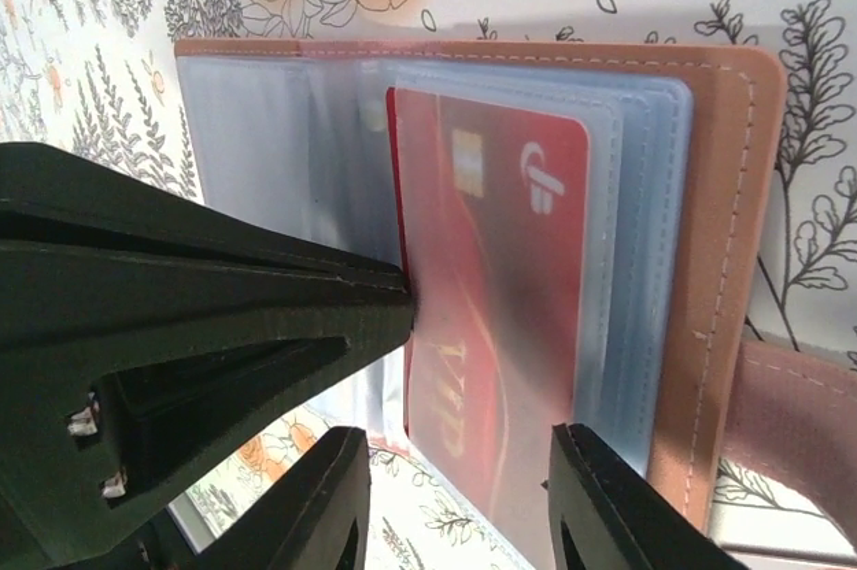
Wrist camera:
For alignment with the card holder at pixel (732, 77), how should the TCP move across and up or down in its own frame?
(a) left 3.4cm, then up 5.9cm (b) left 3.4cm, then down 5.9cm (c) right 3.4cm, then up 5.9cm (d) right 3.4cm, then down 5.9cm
c
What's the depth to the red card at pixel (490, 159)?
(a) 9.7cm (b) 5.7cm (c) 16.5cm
a
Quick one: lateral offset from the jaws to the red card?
right 0.3cm
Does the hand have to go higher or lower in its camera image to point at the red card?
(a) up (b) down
a
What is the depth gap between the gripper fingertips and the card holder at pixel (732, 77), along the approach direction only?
0.7cm
